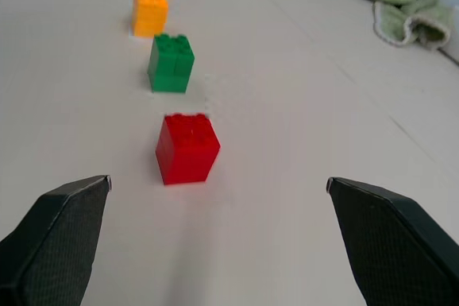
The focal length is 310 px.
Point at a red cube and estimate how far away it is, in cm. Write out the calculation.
Position in the image: (187, 145)
Edge pixels: (184, 115), (190, 182)
Size in the image = √((190 − 184)² + (182 − 115)²) = 67 px
Actual size ≈ 4.5 cm
Depth = focal length × actual size / size in the image = 310 × 4.5 / 67 = 20.8 cm
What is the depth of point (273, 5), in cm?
47.8
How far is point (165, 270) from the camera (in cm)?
17.1
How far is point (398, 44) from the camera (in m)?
0.515
